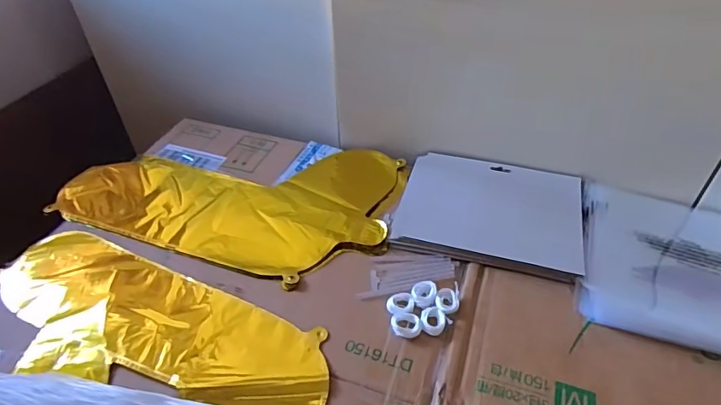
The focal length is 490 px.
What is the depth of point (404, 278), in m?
0.505
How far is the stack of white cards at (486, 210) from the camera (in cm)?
57.2
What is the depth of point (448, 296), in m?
0.479
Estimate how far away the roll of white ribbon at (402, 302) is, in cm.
47.8
